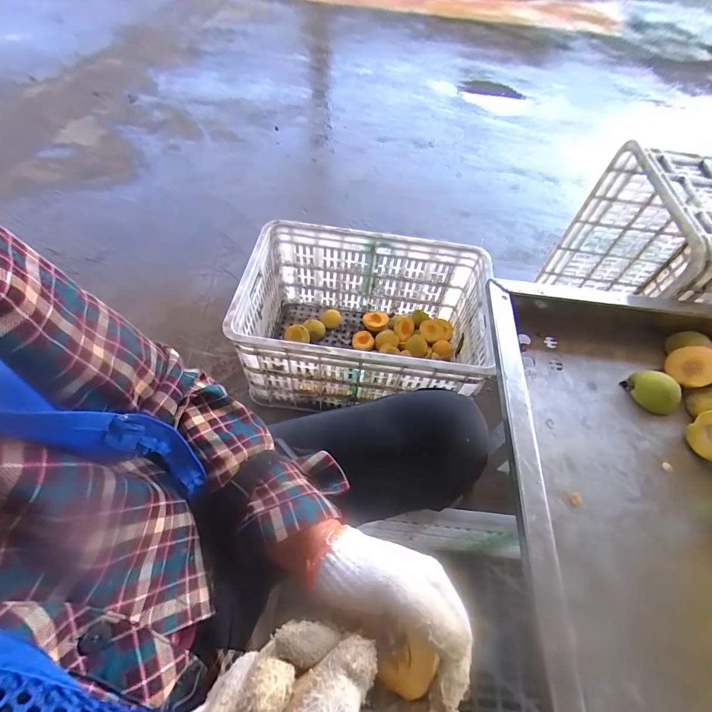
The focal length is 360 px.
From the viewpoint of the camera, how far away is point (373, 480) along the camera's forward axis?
44.2 cm

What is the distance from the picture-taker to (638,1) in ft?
5.17

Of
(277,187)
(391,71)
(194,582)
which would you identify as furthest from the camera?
(391,71)

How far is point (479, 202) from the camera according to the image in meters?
1.37

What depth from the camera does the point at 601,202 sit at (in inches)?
30.00

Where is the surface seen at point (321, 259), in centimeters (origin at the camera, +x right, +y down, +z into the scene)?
(-9.0, -24.8, 93.2)

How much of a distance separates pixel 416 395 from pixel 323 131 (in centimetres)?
154.9

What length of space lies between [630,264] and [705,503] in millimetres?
641

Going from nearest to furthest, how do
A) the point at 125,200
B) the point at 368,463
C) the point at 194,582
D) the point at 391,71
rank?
the point at 194,582 → the point at 368,463 → the point at 125,200 → the point at 391,71

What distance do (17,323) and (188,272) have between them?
3.511 feet

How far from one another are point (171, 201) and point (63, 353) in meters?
1.37

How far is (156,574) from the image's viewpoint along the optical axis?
0.24 m

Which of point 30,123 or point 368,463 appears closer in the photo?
point 368,463

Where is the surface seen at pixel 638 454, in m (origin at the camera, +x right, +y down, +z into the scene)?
(0.350, 0.122, 0.447)

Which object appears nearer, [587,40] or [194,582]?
[194,582]

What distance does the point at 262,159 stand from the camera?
4.803ft

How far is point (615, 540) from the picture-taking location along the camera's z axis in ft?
1.29

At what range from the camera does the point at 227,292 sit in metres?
1.11

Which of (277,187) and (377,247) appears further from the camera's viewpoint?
(277,187)

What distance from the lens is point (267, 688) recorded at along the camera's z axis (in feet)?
0.66

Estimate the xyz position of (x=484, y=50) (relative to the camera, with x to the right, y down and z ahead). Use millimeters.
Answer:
(548, -1302, 1538)

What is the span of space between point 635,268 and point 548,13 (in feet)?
3.27

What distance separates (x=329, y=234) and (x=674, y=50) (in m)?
2.29
